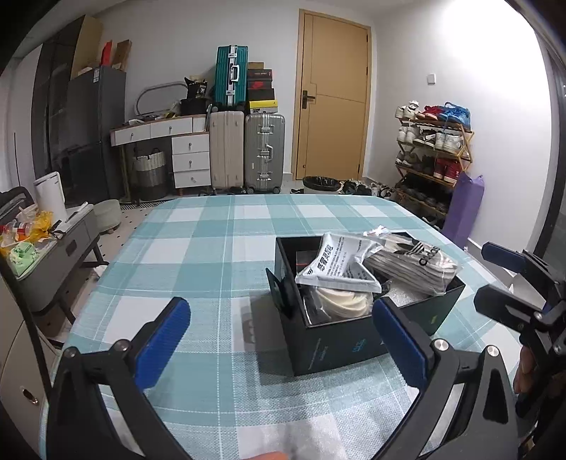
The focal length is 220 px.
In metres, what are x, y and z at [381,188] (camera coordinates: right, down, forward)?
(0.990, -0.468, 1.959)

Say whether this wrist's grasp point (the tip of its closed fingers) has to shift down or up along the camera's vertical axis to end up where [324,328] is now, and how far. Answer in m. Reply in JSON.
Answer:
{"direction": "down", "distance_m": 0.024}

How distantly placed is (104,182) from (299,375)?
225.3 centimetres

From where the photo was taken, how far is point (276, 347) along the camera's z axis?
186mm

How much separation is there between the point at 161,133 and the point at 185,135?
8.59 inches

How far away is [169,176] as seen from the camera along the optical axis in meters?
1.823

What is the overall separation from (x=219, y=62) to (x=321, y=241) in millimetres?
1922

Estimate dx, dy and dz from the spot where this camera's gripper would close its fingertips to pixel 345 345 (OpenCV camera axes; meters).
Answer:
(0.049, 0.049, 0.014)

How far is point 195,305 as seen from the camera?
0.734 feet

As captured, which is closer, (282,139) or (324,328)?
(324,328)

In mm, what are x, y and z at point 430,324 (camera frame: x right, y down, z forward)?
(151, 91, 170)

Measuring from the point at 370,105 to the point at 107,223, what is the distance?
287.3 cm

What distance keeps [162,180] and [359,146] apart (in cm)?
222.8

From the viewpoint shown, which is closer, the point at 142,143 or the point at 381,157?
the point at 142,143

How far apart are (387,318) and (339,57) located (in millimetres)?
2738

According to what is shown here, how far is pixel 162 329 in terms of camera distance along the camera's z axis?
3.01 inches

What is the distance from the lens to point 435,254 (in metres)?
0.173

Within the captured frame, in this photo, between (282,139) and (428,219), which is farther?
(282,139)

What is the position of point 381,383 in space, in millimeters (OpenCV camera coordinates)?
(89, 132, 146)

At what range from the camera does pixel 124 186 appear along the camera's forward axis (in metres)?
1.726

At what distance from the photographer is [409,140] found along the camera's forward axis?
4.497ft

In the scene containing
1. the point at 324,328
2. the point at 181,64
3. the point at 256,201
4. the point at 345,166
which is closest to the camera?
the point at 324,328

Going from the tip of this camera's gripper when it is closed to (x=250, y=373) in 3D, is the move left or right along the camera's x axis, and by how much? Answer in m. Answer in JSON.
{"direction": "left", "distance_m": 0.027}

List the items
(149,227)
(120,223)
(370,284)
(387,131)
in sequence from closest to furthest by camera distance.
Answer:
(370,284)
(149,227)
(120,223)
(387,131)

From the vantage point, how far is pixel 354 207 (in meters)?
0.538

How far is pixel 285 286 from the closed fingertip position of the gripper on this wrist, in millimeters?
53

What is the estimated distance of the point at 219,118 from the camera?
1561 millimetres
